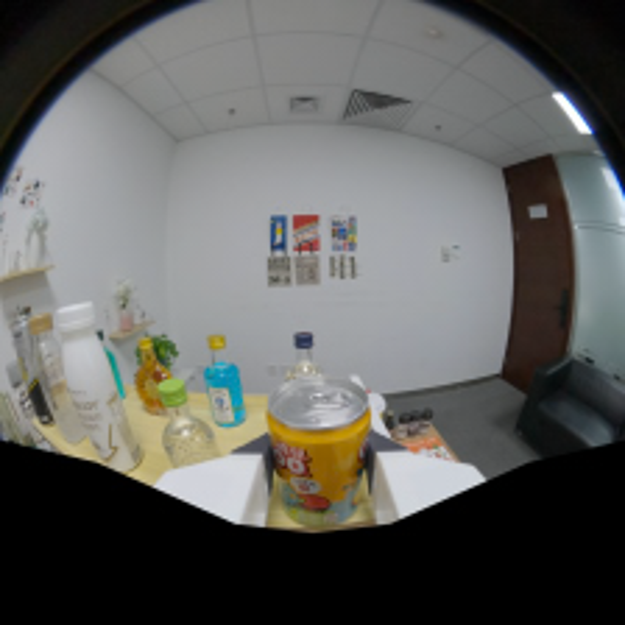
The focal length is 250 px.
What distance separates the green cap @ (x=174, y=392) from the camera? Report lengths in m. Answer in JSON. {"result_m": 0.118}
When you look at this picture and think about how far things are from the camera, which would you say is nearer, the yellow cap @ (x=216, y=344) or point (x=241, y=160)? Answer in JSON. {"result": "yellow cap @ (x=216, y=344)"}
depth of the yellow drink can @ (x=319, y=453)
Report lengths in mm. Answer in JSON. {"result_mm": 89}
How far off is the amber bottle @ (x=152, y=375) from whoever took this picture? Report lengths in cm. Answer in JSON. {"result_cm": 22.4}
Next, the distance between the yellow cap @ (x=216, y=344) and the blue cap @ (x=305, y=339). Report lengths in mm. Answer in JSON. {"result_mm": 87}
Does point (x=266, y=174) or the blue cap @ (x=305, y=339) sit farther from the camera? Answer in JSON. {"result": "point (x=266, y=174)"}
